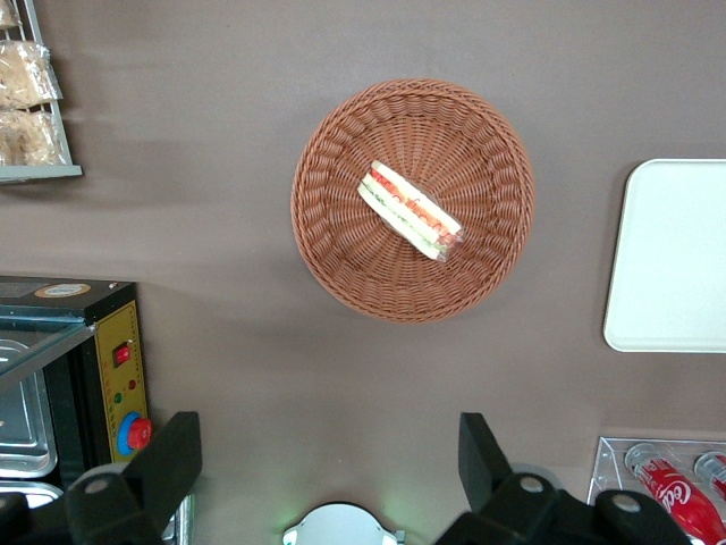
What's the camera's distance to the sandwich @ (x=411, y=211)? I need it in centimetres. Format: JSON
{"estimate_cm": 49.2}

Looking at the picture, what's the actual width of the sandwich @ (x=411, y=211)? I need it in centimetres. Format: JSON
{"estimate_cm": 5.0}

The round reddish-brown basket @ (x=339, y=274) less wide than 70 centimeters? Format: JSON
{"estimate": true}

Work out how far the cream tray @ (x=669, y=261) is from the sandwich @ (x=411, y=211). I need it in centimetres. Format: JSON
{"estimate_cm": 37.8}

What's the z-distance of the round reddish-brown basket @ (x=339, y=274) from the camera? I need it in centimetres. Format: JSON
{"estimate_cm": 57.6}

